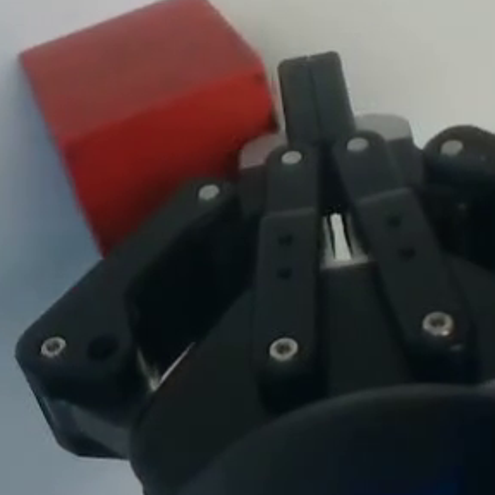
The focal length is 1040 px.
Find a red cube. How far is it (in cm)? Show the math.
Position in the image: (152, 95)
Edge pixels: (60, 153), (261, 68)
Span in the image = sqrt((261 - 60)^2 + (153 - 68)^2) = 218 px
Real span: about 4.6 cm
Depth = focal length * real span / span in the image = 1040 * 4.6 / 218 = 21.9 cm
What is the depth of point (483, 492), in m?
0.108
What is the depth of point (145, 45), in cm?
24.5
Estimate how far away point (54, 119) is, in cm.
23.0
